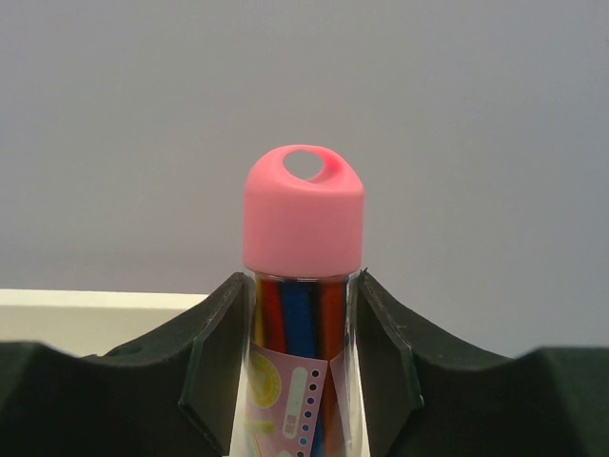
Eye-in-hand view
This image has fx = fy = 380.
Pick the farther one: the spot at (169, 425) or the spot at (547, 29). The spot at (547, 29)
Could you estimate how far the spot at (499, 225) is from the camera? Roughly 0.242 meters
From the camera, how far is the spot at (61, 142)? Roughly 0.215 meters
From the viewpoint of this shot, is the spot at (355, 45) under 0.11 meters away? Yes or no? No
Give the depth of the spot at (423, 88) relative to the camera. Roughly 0.216 meters
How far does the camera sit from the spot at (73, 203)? Roughly 0.226 meters
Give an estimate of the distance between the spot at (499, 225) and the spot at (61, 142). Roughly 0.274 meters
